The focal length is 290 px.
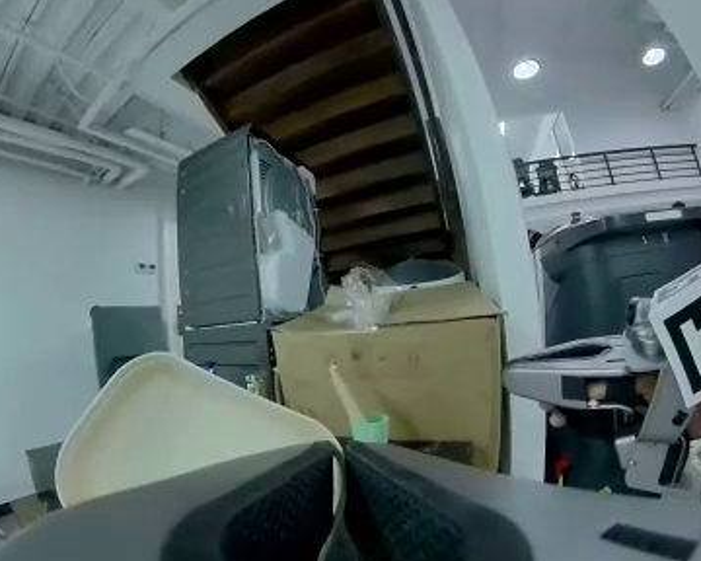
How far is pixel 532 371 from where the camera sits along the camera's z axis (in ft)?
0.698

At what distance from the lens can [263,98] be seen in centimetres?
162.0

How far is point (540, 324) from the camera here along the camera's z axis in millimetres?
684

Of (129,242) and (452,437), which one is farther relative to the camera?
(129,242)

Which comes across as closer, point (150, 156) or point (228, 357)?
point (228, 357)

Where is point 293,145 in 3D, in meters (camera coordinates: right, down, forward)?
(-0.386, -0.936, 1.907)

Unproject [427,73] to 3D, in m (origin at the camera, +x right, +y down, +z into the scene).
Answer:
(0.529, -1.399, 1.746)

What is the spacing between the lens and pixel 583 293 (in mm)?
764

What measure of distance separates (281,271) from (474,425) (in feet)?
2.791

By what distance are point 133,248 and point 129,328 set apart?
30.40 inches

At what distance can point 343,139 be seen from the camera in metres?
1.842

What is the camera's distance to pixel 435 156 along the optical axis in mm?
1832

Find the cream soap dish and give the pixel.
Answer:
[185, 427]

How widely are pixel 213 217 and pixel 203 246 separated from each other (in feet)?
0.441

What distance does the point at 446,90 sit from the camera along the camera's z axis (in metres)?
0.994

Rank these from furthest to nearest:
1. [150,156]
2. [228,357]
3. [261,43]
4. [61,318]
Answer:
[150,156] → [61,318] → [261,43] → [228,357]

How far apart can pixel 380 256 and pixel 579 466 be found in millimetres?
2051

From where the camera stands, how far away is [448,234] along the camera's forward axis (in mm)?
2280
